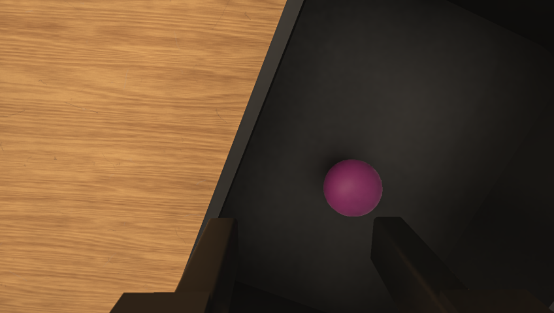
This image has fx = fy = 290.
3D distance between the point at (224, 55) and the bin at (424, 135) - 167 mm
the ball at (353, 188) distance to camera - 201 mm
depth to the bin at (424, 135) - 232 mm
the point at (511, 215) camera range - 217 mm
